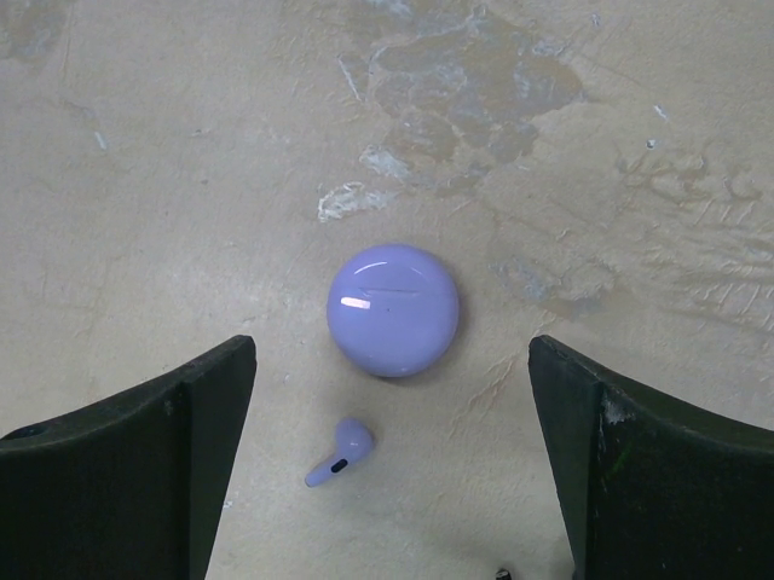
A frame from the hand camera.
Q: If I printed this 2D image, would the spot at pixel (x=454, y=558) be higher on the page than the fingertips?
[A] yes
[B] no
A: B
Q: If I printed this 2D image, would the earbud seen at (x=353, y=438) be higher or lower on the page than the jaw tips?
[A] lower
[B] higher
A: A
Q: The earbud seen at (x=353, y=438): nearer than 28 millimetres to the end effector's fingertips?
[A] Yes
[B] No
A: B
